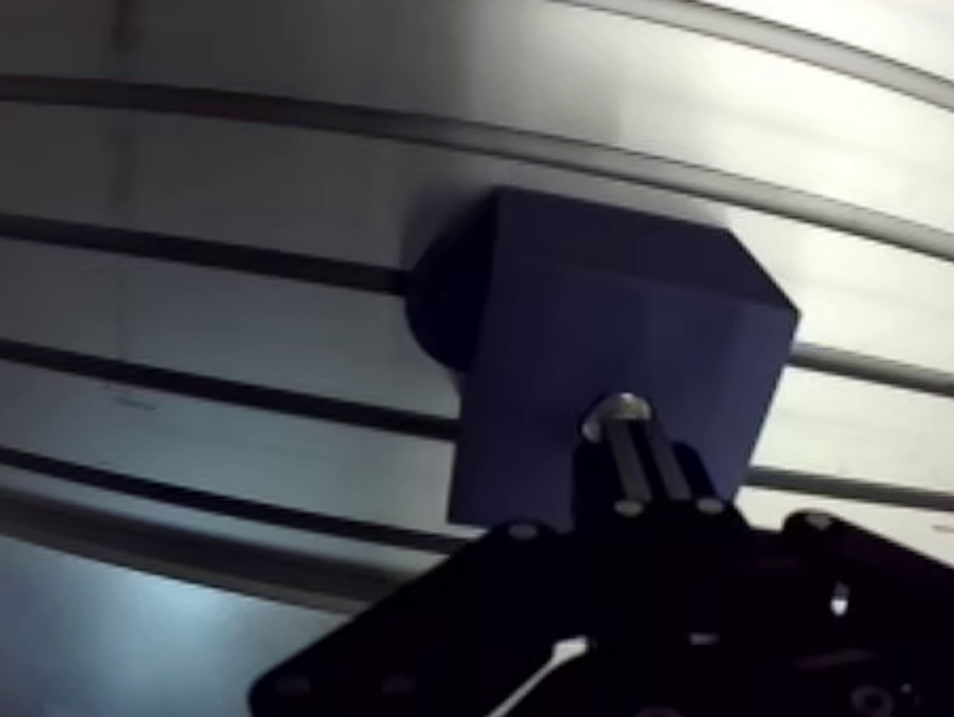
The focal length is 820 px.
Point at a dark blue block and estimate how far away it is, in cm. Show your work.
Pixel: (632, 308)
Opposite edges: (472, 354), (771, 388)
Apparent size = √((771 − 472)² + (388 − 354)²) = 301 px
Real size ≈ 7.4 cm
Distance = focal length × real size ÷ apparent size = 820 × 7.4 ÷ 301 = 20.2 cm
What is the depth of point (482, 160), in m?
0.239
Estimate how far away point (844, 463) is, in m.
0.283
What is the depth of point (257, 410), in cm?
27.9
